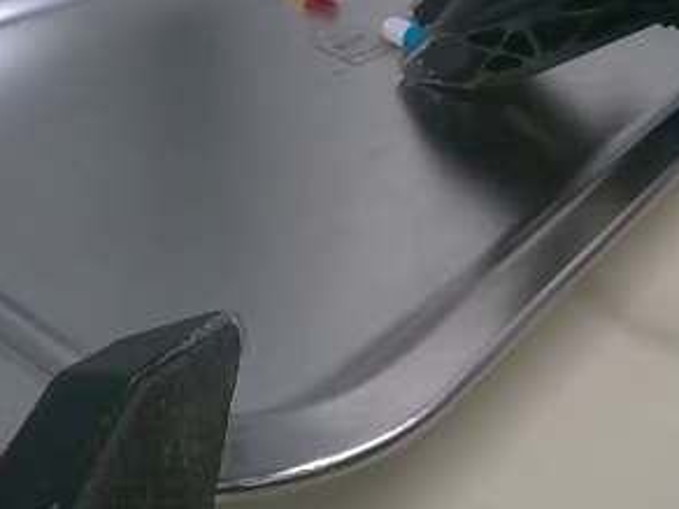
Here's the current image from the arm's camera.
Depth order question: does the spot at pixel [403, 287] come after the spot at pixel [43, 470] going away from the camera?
Yes
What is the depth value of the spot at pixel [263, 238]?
192 millimetres
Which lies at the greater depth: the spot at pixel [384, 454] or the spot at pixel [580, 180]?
The spot at pixel [580, 180]
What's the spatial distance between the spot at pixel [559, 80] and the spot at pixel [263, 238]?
105 millimetres
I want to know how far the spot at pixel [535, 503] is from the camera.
142 millimetres
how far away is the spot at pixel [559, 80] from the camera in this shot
248 millimetres
